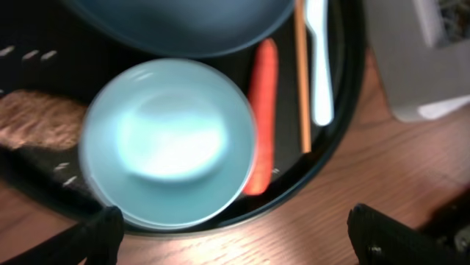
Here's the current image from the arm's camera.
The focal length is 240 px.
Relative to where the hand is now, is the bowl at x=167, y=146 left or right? Left
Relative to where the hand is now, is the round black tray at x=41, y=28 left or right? Left
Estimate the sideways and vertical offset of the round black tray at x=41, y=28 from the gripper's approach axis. 15.3 centimetres left, then 6.4 centimetres up
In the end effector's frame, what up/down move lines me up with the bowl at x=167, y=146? 3.2 centimetres down
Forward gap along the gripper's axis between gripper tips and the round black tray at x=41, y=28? 13.2 centimetres
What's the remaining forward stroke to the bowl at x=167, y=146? 11.2 centimetres
